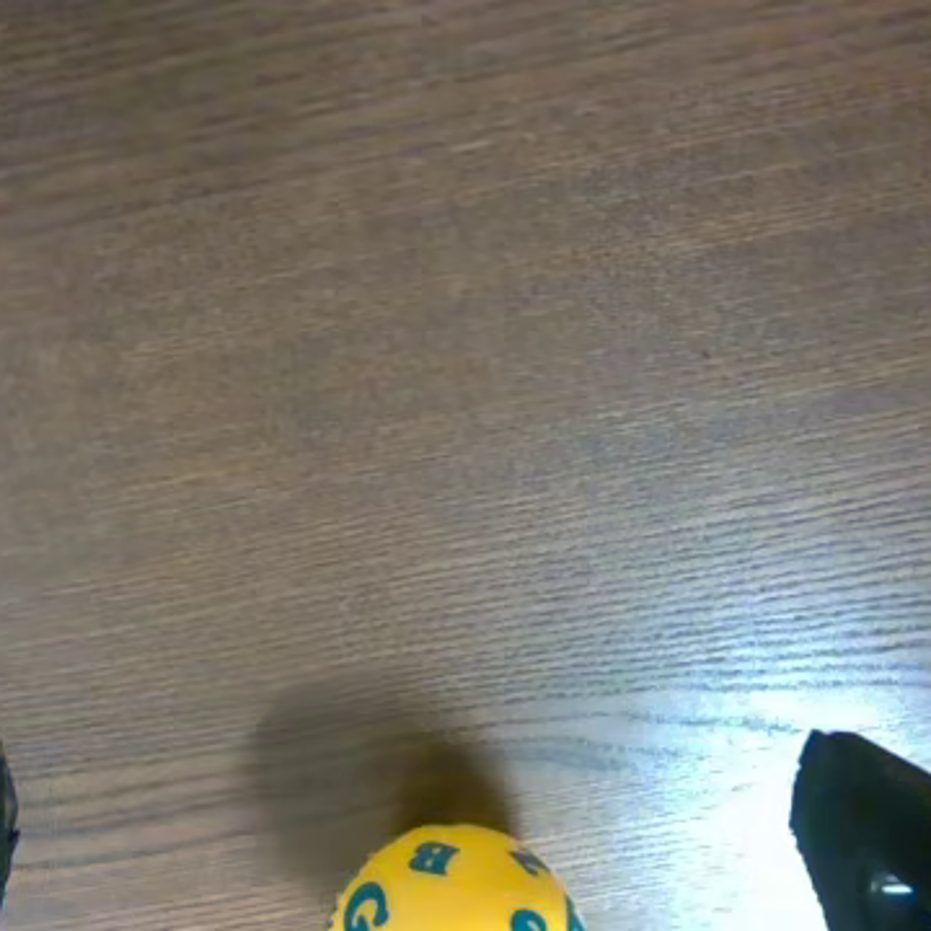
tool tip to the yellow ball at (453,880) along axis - 6 cm
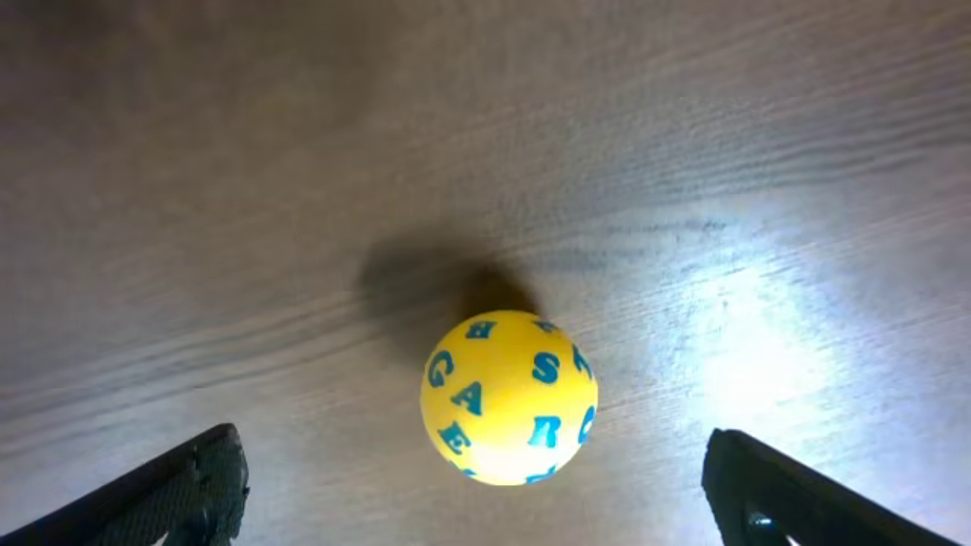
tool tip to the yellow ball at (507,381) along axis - 6 cm
